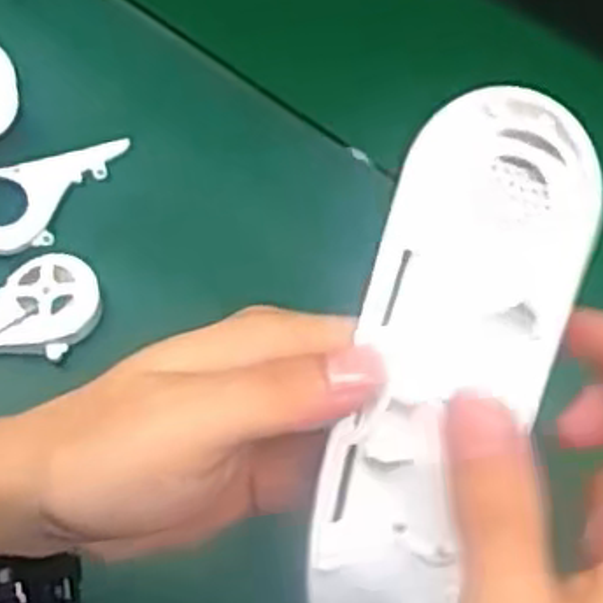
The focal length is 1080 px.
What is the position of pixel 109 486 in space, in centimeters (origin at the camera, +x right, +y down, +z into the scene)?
(-5.0, 4.9, 28.3)

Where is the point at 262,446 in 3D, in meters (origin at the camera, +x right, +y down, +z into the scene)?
(-0.012, 0.044, 0.331)

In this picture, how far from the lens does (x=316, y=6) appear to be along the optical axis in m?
0.73

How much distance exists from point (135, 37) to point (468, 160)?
35.9 centimetres

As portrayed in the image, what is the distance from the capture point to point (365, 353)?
11.23 inches

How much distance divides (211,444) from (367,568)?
6.8cm

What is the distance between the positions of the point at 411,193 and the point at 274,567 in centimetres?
23.2

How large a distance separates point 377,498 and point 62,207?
0.29 meters

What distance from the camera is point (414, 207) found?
0.29m

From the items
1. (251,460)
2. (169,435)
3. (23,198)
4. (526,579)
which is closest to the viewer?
(526,579)

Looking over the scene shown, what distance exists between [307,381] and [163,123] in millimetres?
309

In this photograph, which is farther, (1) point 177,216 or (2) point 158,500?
(1) point 177,216

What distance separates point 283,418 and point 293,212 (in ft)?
0.87

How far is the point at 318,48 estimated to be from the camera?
2.420 ft

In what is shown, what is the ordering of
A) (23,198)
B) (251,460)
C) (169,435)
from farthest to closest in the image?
(23,198), (251,460), (169,435)

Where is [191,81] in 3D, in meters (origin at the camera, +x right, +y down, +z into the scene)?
(-0.059, -0.118, 0.573)

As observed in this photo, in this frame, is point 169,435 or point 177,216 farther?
point 177,216

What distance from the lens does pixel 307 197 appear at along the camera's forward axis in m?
0.53

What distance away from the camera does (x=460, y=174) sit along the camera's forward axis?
281 millimetres

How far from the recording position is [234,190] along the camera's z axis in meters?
0.54

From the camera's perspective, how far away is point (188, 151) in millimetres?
549

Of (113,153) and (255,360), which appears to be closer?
(255,360)

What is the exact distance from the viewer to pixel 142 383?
28.5 cm
